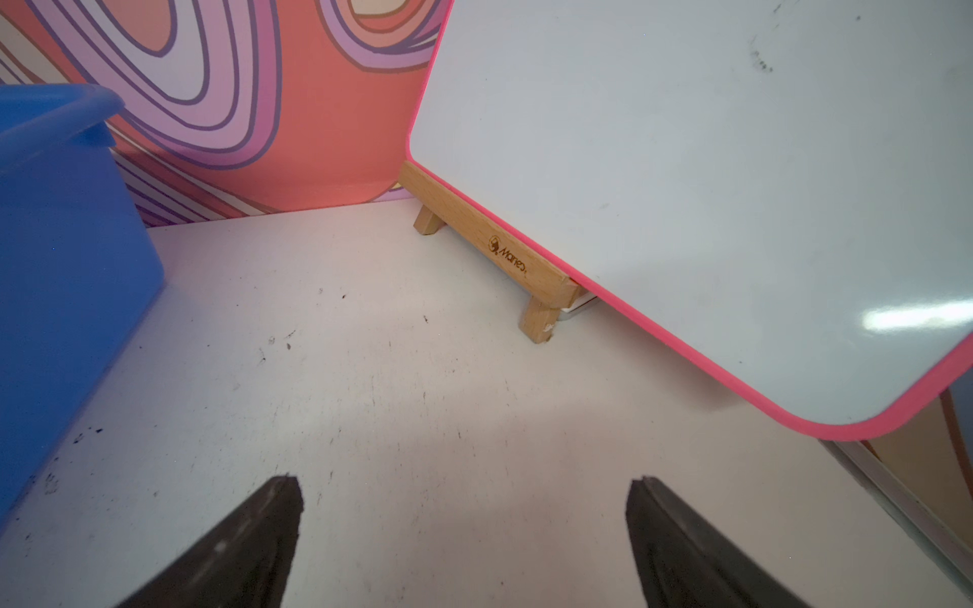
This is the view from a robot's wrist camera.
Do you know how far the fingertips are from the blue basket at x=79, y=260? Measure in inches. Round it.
10 in
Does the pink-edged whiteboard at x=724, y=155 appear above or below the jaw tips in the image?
above
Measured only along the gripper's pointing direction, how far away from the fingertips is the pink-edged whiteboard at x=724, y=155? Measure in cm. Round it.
11 cm
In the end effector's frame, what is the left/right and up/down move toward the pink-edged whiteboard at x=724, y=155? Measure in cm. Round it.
12 cm to the right and 7 cm up
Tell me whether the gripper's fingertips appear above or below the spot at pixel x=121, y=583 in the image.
above
